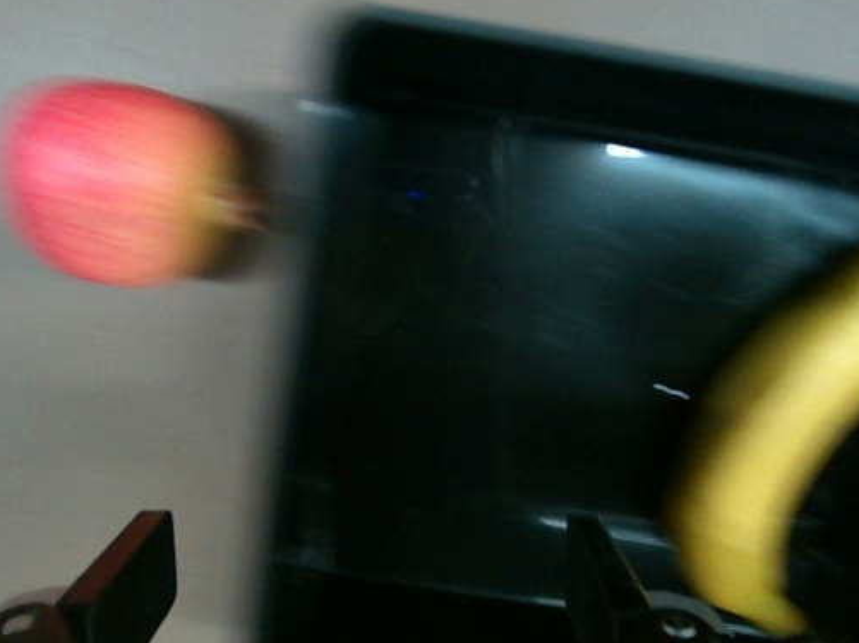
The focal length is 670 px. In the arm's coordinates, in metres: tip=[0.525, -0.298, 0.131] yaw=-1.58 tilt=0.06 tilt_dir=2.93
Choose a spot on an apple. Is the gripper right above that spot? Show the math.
Apple: at (119, 175)
Spot straight below the gripper: (392, 394)
Gap right in the picture ≈ -0.083 m
Gap up in the picture ≈ 0.095 m
Picture right, in the arm's axes = (cos(yaw), sin(yaw)) = (cos(-1.58), sin(-1.58)) = (-0.009, -1.000)
Picture up, in the arm's axes = (-sin(yaw), cos(yaw)) = (1.000, -0.009)
Move = gap right × picture right + gap up × picture up = -0.083 × (-0.009, -1.000) + 0.095 × (1.000, -0.009) = (0.096, 0.082) m
Target = tip + move = (0.525, -0.298) + (0.096, 0.082) = (0.621, -0.216) m
Length of the move = √(0.096² + 0.082²) = 0.126 m
Lined up (within 0.02 m)? 0.126 ≥ 0.02, so no
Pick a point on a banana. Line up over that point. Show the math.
Banana: at (827, 359)
Spot straight below the gripper: (392, 394)
Gap right in the picture ≈ 0.171 m
Gap up in the picture ≈ 0.022 m
Picture right, in the arm's axes = (cos(yaw), sin(yaw)) = (cos(-1.58), sin(-1.58)) = (-0.009, -1.000)
Picture up, in the arm's axes = (-sin(yaw), cos(yaw)) = (1.000, -0.009)
Move = gap right × picture right + gap up × picture up = 0.171 × (-0.009, -1.000) + 0.022 × (1.000, -0.009) = (0.020, -0.171) m
Target = tip + move = (0.525, -0.298) + (0.020, -0.171) = (0.545, -0.469) m
Length of the move = √(0.020² + (-0.171)²) = 0.172 m
Lined up before the move (within 0.02 m)? 0.172 ≥ 0.02, so no
